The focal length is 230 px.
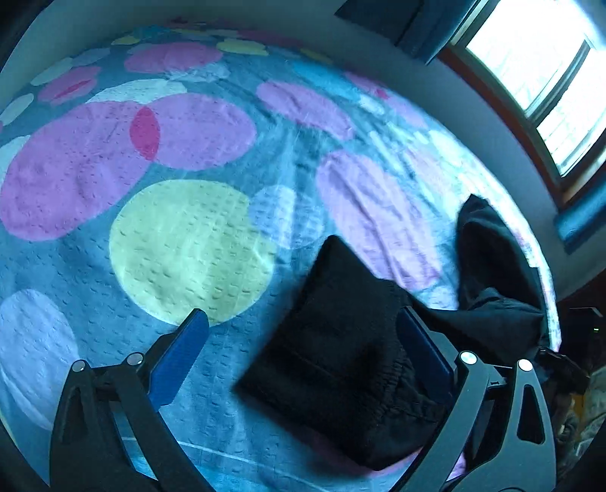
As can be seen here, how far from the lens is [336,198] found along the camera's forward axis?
0.191 metres

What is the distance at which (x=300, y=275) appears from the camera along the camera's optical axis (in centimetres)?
14.2

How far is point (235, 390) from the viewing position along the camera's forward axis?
94mm

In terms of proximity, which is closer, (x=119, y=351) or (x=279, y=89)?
(x=119, y=351)

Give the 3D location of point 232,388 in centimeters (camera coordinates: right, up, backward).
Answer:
(-3.3, -7.0, -9.4)

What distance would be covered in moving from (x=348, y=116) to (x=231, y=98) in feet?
0.568

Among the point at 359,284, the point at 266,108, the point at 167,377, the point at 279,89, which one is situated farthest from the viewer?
the point at 279,89

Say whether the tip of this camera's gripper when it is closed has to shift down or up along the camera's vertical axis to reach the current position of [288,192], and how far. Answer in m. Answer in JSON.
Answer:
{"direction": "up", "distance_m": 0.074}

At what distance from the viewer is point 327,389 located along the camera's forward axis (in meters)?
0.099

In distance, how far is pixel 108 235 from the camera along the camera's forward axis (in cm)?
10.4

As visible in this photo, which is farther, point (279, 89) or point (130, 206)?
point (279, 89)

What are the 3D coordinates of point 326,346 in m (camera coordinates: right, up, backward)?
(0.012, -0.051, -0.108)

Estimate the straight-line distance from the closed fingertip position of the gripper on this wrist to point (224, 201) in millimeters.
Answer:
84

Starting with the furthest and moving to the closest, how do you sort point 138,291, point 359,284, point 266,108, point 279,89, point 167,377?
point 279,89 > point 266,108 > point 359,284 > point 138,291 > point 167,377

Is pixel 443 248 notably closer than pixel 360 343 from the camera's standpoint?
No

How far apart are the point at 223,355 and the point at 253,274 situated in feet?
0.160

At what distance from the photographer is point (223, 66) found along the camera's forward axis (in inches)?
10.01

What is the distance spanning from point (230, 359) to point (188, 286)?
45 mm

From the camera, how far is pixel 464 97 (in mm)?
580

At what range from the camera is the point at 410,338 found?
0.303 feet

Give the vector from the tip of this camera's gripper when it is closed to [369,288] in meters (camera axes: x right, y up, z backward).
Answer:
(0.040, 0.009, 0.000)

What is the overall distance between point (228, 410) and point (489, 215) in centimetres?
36.2

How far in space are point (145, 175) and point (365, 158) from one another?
0.227 metres

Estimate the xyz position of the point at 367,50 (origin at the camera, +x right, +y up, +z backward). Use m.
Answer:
(0.226, 0.664, -0.573)

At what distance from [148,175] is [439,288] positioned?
0.875 feet

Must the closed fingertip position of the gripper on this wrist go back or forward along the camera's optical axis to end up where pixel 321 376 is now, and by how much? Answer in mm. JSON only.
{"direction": "back", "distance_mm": 30}

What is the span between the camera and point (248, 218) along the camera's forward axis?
0.491ft
